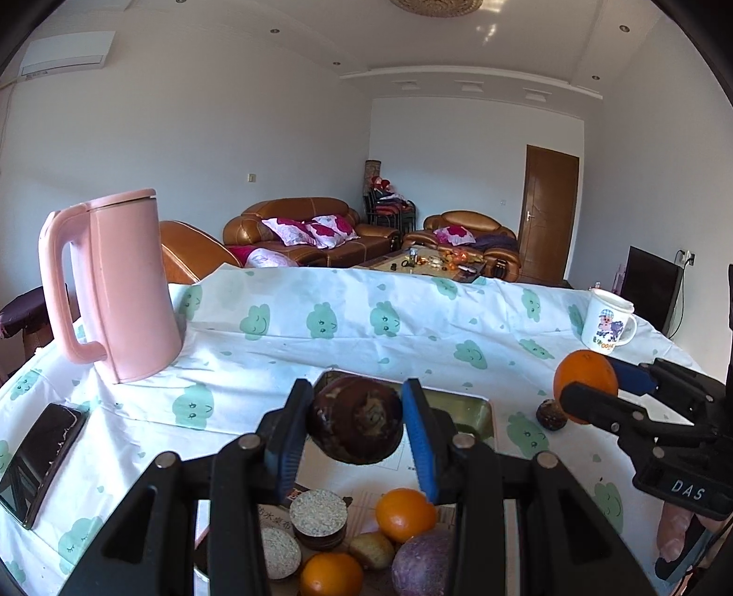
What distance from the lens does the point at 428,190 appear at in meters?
4.324

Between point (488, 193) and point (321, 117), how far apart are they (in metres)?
2.674

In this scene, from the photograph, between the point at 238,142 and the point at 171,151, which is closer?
the point at 171,151

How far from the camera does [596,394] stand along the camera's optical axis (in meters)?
0.105

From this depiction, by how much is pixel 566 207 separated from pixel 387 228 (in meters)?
2.851

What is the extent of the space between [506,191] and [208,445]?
4.619m

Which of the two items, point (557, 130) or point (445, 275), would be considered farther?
point (557, 130)

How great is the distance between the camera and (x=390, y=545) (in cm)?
12.1

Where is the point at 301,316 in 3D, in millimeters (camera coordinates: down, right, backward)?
(27, -93, -405)

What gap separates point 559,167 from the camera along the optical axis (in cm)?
333.9

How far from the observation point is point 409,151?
4.270m

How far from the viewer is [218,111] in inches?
79.32

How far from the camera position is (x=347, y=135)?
3.900 metres

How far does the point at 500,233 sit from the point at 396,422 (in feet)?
13.487

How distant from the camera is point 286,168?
3.030 metres

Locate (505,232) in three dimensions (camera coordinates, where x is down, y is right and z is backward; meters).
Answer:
(-0.951, 1.975, -3.670)

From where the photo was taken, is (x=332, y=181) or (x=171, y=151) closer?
(x=171, y=151)

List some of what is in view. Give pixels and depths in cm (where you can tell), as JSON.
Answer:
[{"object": "dark brown fruit", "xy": [356, 425], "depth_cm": 10.0}, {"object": "round lidded jars", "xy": [318, 514], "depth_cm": 12.8}, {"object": "pink kettle", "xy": [121, 289], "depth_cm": 22.8}, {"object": "metal tray", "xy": [483, 411], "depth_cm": 21.5}, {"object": "purple fruit", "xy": [422, 568]}]
